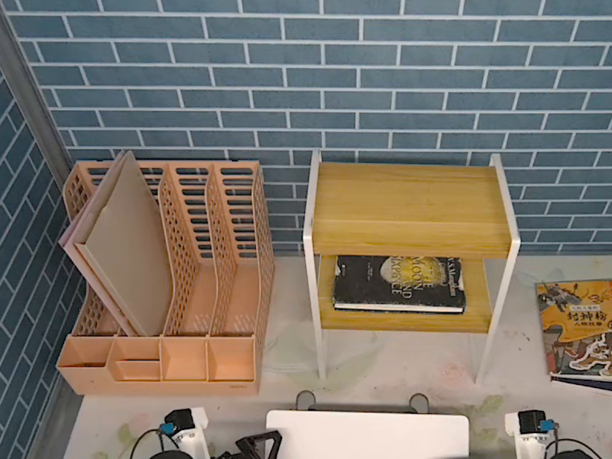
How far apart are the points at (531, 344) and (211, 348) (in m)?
0.603
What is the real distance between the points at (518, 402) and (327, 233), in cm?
47.9
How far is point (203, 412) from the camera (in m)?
0.776
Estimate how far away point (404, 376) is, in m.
1.039
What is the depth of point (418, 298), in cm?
92.0
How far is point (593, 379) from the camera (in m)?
1.025
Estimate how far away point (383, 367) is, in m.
1.053
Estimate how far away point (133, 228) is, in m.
0.992
